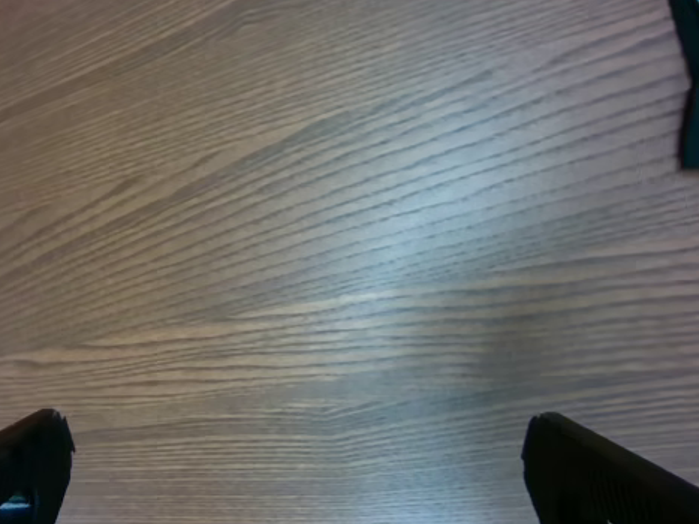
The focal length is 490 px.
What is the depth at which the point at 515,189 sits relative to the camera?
0.993ft

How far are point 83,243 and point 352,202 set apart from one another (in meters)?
0.226

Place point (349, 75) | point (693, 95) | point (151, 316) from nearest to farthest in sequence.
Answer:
1. point (693, 95)
2. point (349, 75)
3. point (151, 316)

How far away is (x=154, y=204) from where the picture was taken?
358mm

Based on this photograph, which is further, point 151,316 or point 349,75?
point 151,316

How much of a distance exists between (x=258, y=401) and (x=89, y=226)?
0.644 feet

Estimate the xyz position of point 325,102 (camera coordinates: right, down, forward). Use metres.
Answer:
(-0.017, -0.107, 0.327)

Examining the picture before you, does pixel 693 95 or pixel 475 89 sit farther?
pixel 475 89

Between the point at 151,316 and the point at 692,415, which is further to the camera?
the point at 151,316

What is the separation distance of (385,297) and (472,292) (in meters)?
0.054

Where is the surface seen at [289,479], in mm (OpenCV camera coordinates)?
(-43, 154, 341)

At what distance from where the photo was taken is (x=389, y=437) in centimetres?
32.5

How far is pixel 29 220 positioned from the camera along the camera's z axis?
38.6 cm

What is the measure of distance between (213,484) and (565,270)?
28.5cm

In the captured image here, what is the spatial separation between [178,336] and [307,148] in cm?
16.9

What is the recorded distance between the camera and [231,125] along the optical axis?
0.342 metres

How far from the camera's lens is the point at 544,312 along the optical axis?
301 mm

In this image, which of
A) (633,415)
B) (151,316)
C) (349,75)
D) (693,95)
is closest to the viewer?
(693,95)

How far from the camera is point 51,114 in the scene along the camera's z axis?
0.377 metres

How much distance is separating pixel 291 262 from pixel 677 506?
0.285m

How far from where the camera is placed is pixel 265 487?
0.345m

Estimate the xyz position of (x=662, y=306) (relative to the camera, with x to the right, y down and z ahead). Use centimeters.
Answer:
(17.2, 2.5, 28.8)

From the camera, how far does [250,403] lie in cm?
34.6
